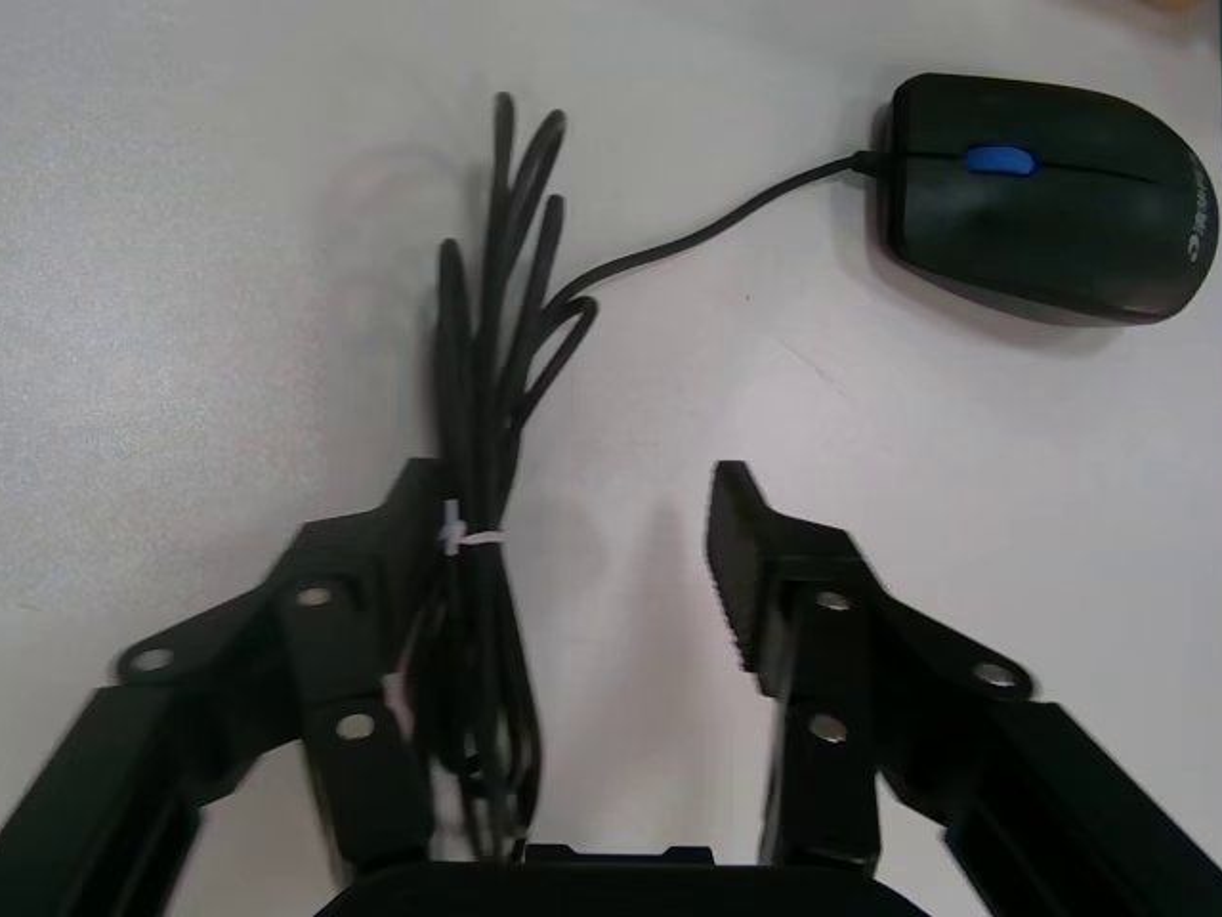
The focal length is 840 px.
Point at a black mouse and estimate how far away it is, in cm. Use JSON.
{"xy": [1053, 191], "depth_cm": 20.4}
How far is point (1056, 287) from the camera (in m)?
0.206
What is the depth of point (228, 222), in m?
0.173
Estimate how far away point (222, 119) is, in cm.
17.4
